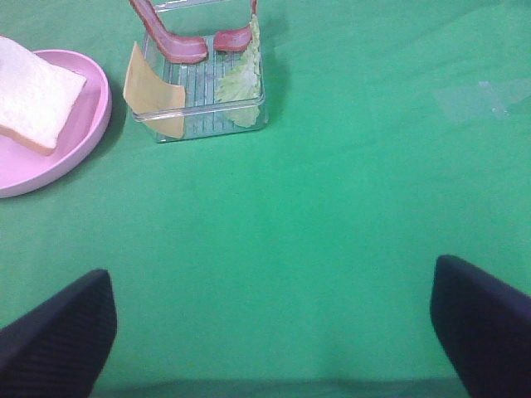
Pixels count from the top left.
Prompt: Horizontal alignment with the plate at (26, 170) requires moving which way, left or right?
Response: left

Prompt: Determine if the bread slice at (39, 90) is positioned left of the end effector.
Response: Yes

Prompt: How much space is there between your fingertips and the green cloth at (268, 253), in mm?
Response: 238

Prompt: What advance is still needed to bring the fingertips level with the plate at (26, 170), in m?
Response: 0.319

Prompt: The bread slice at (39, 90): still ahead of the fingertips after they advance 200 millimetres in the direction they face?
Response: Yes

